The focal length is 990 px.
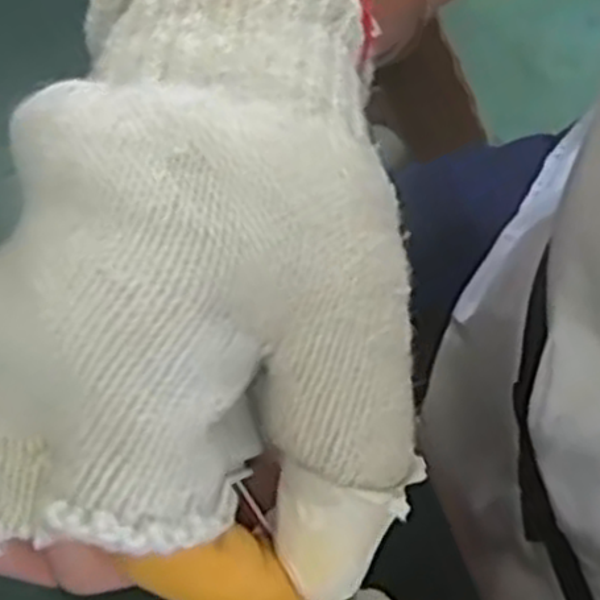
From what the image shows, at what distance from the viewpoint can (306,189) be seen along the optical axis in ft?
0.620

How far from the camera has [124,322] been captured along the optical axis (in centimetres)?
17.5

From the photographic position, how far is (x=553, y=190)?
436 millimetres

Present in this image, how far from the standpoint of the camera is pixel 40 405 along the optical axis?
17.9 centimetres

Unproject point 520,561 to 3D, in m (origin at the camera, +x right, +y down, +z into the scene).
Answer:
(0.083, 0.099, 0.369)

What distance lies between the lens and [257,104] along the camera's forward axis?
0.194 meters

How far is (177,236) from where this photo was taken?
0.590 feet

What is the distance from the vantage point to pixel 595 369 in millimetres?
249

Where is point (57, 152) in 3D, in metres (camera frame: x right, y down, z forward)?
(-0.045, -0.027, 0.187)

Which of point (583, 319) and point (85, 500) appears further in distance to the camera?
point (583, 319)

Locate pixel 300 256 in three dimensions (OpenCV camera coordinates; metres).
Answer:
(0.000, -0.008, 0.185)

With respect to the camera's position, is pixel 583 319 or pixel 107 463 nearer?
pixel 107 463

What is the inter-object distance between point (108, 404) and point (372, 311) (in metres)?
0.052

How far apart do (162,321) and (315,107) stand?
54mm

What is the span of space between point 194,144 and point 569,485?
15.0cm

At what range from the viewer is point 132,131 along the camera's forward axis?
18.7 centimetres

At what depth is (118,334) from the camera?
17.5 cm

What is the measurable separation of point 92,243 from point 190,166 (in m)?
0.023

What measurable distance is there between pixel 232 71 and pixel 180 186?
29 mm

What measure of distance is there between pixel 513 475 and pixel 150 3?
0.224 m
